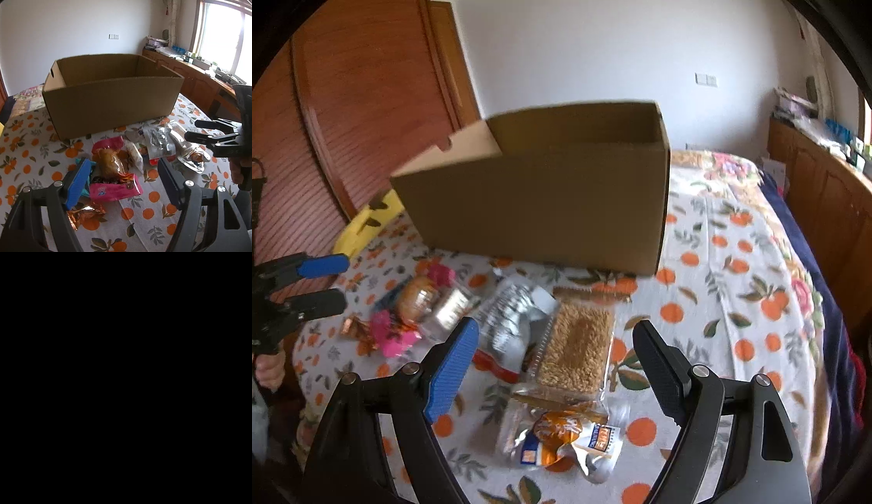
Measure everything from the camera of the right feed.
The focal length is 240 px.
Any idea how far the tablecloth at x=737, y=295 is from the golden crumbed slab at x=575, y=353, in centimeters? Approximately 15.7 centimeters.
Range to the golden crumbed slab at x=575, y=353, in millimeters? 151 millimeters, roughly.
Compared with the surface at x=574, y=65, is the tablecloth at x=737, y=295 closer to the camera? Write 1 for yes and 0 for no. 1
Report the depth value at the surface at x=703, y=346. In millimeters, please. The surface at x=703, y=346 sits about 150 millimeters away.
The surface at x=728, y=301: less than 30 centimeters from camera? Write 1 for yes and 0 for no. 1
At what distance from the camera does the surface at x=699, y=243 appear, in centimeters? 22.7 centimeters or so.
